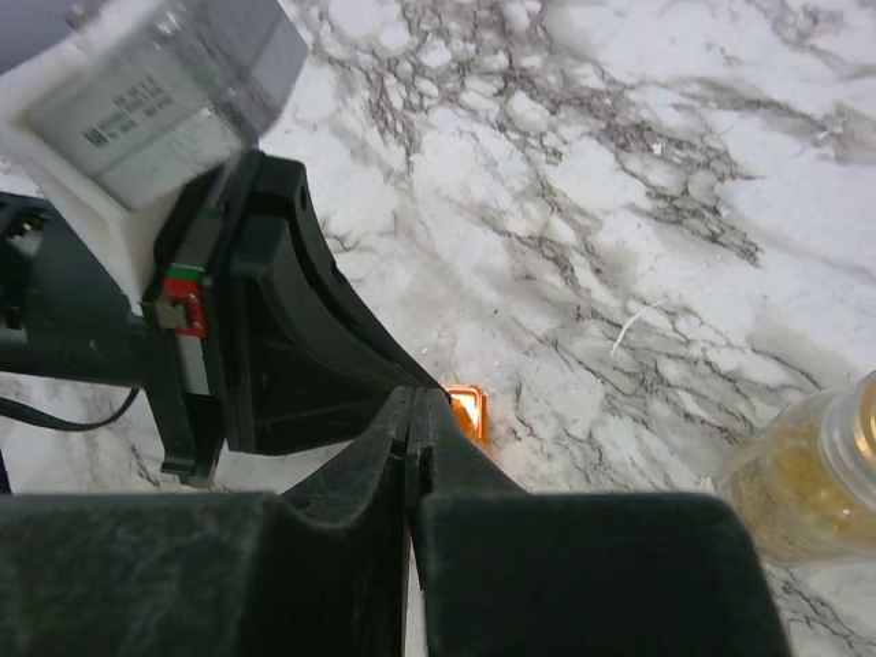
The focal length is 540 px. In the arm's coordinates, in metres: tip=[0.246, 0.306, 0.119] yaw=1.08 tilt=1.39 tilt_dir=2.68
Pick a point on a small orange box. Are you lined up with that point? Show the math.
Small orange box: pixel (467, 397)
Going straight down, the gripper lands at: (464, 486)
Error right in the image ≈ 0.006 m
Error up in the image ≈ 0.031 m
Image right, in the arm's axes = (cos(yaw), sin(yaw)) = (cos(1.08), sin(1.08)) = (0.471, 0.882)
Image up, in the arm's axes = (-sin(yaw), cos(yaw)) = (-0.882, 0.471)
Move = error right × image right + error up × image up = 0.006 × (0.471, 0.882) + 0.031 × (-0.882, 0.471) = (-0.025, 0.020) m
New position = tip + move = (0.246, 0.306) + (-0.025, 0.020) = (0.221, 0.326) m
Length of the move = √((-0.025)² + 0.020²) = 0.032 m
Lined up (within 0.02 m)? 0.032 ≥ 0.02, so no
